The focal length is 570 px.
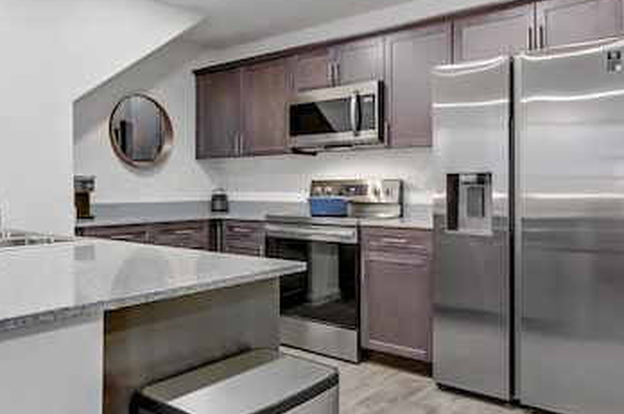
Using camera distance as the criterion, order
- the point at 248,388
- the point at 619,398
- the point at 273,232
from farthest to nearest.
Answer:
the point at 273,232 > the point at 619,398 > the point at 248,388

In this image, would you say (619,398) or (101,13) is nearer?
(619,398)

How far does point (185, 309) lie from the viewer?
1487mm

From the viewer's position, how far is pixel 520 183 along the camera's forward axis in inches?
118

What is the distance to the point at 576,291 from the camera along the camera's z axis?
9.34 ft

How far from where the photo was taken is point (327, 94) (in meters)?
4.13

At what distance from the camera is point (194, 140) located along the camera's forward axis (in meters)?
5.01

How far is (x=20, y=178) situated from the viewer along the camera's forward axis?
3.06 metres

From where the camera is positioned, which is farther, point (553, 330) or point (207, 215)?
point (207, 215)

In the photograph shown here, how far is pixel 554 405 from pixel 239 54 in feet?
12.1

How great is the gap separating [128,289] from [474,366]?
2.39 m

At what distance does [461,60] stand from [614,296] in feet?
5.26

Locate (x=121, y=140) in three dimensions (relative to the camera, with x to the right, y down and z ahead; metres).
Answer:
(-1.53, -0.53, 4.38)

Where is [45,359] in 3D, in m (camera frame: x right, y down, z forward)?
(-0.54, 0.31, 1.11)

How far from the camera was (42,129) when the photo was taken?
3.17 m

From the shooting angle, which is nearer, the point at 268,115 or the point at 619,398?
the point at 619,398

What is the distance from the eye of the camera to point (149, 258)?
173 cm

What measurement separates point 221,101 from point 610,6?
2.89 meters

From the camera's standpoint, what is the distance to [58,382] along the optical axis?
1.13 metres

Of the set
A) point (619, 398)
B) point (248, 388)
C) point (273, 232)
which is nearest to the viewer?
point (248, 388)

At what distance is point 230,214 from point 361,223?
171 cm

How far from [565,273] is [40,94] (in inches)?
117

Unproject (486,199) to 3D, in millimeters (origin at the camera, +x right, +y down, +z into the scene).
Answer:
(941, -42, 3232)
